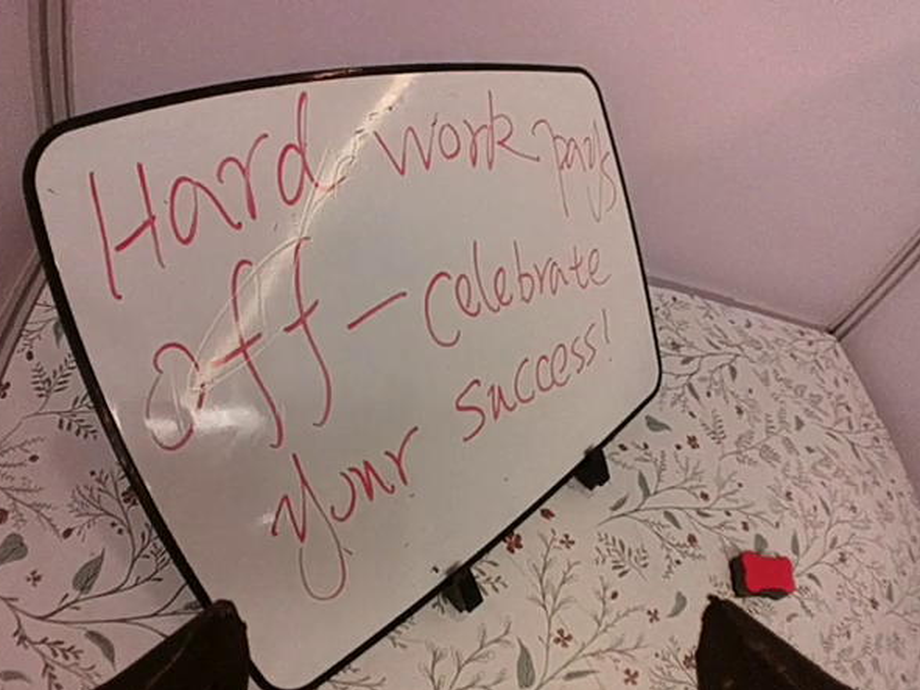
I'm trying to figure out the layout here. Is the whiteboard at pixel (352, 295) on the left or the right of the red eraser in the photo?
Answer: Left
If a person carried the red eraser to the whiteboard at pixel (352, 295), would they be moving it farther from the camera or closer to the camera?
Answer: Closer
Picture-wise, is the whiteboard at pixel (352, 295) up or down from the red eraser?
Answer: Up
